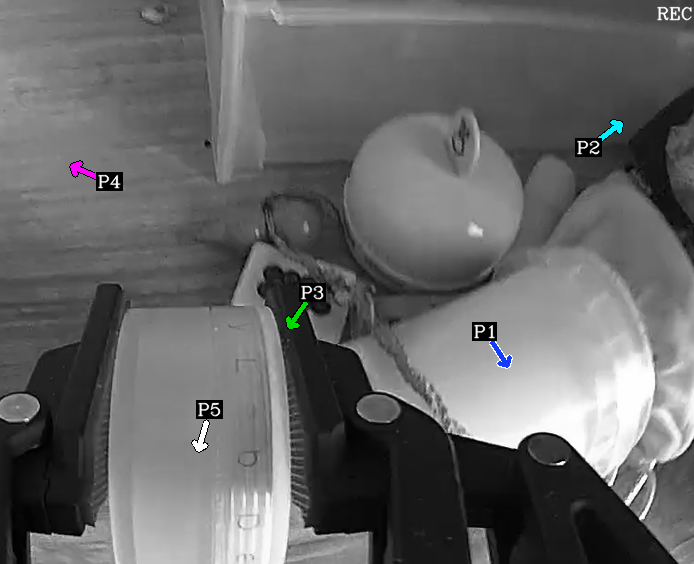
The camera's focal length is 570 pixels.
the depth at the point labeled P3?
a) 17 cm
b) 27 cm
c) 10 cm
c
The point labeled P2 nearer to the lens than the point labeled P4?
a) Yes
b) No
b
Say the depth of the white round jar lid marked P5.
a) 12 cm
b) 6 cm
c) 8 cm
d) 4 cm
c
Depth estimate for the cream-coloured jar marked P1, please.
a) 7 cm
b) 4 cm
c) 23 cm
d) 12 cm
d
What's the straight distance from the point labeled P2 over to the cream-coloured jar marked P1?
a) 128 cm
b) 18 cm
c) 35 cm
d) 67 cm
b
